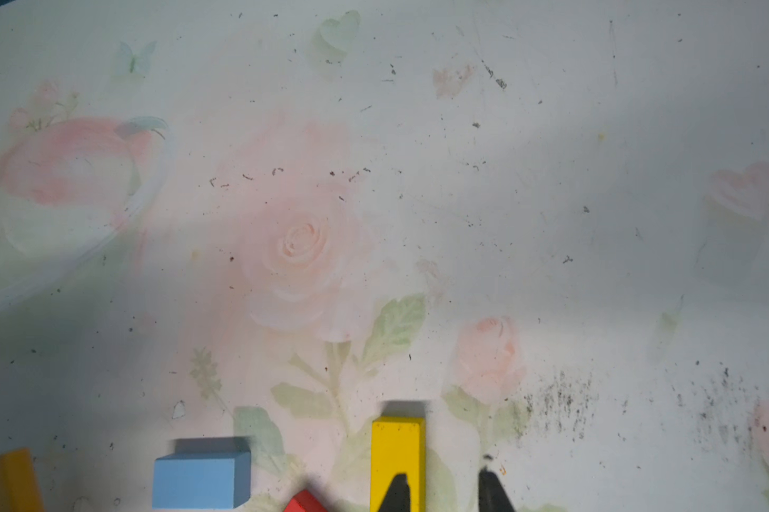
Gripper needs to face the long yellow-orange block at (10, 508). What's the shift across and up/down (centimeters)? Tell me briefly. 23.8 centimetres left and 10.7 centimetres down, roughly.
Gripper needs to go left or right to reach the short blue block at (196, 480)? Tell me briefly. Hmm, left.
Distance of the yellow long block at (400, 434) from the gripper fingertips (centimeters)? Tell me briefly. Looks like 11.8 centimetres.
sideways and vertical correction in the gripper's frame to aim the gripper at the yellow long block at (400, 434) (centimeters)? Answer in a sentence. Go 1.9 centimetres left and 7.9 centimetres down.
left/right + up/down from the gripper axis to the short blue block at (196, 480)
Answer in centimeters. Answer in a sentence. Go 15.1 centimetres left and 11.9 centimetres down.
